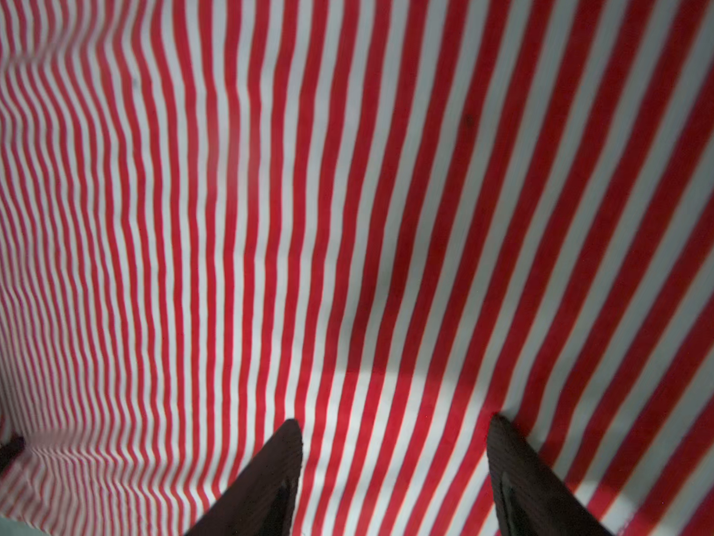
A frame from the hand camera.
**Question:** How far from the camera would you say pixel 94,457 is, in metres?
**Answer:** about 0.216m

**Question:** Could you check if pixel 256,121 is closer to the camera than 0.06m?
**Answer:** no

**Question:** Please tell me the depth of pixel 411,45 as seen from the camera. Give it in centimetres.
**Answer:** about 7.8cm

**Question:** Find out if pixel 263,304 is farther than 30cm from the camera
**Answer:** no

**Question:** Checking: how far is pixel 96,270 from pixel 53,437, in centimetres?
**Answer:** about 14.9cm

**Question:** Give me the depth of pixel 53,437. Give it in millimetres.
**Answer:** about 233mm

